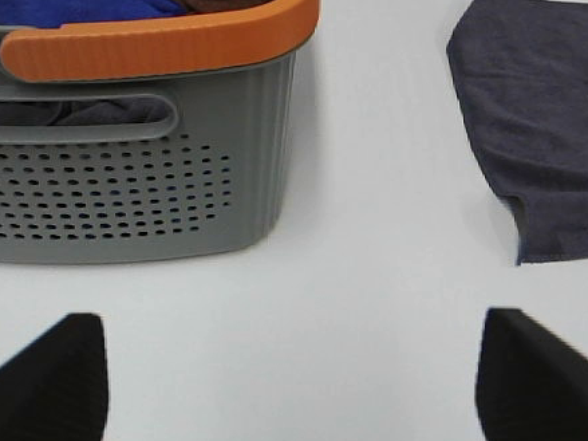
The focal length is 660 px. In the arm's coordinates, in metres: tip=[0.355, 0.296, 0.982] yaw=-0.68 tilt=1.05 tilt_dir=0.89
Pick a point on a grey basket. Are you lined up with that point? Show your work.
Grey basket: at (106, 180)
Spot straight below the gripper: below the picture
Error right in the picture ≈ -0.095 m
Error up in the picture ≈ 0.176 m
Picture right, in the arm's axes = (cos(yaw), sin(yaw)) = (cos(-0.68), sin(-0.68)) = (0.778, -0.629)
Picture up, in the arm's axes = (-sin(yaw), cos(yaw)) = (0.629, 0.778)
Move = error right × picture right + error up × picture up = -0.095 × (0.778, -0.629) + 0.176 × (0.629, 0.778) = (0.037, 0.197) m
Goal = tip + move = (0.355, 0.296) + (0.037, 0.197) = (0.392, 0.493) m
Distance to move = √(0.037² + 0.197²) = 0.200 m
Lined up (within 0.02 m)? 0.200 ≥ 0.02, so no
